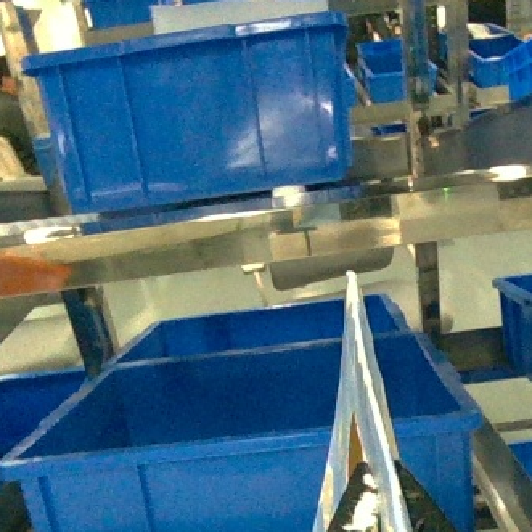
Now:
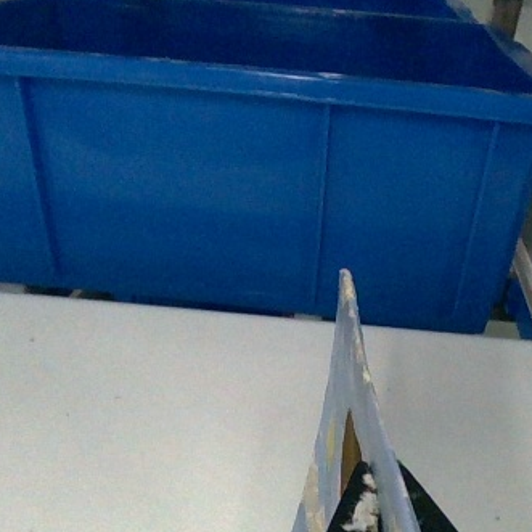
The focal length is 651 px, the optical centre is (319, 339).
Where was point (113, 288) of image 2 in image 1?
out of view
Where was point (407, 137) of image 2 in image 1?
hidden
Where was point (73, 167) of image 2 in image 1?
[171, 512]
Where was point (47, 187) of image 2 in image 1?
[154, 527]
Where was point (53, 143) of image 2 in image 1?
[158, 499]
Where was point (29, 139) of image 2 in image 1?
[143, 500]
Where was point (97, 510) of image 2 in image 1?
out of view
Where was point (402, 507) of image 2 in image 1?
on the gripper
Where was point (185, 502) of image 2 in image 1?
out of view
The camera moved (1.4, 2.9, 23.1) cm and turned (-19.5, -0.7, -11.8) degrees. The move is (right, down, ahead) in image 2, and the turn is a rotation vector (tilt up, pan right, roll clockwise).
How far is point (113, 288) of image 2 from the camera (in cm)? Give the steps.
Match in image 1: out of view, so can't triangulate
Depth ≈ 46.7 cm
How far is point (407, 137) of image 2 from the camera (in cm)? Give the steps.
Match in image 1: hidden, so can't triangulate
Depth ≈ 38.6 cm
